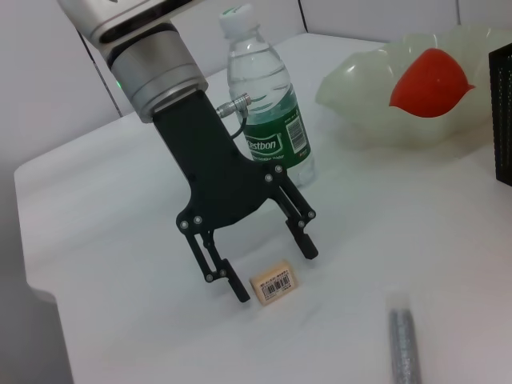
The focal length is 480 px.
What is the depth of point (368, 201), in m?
0.439
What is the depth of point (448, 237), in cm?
37.1
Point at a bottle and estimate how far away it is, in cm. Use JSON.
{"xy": [265, 103], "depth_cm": 44.3}
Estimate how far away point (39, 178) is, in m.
0.740
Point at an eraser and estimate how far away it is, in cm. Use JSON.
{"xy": [272, 280], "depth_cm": 36.1}
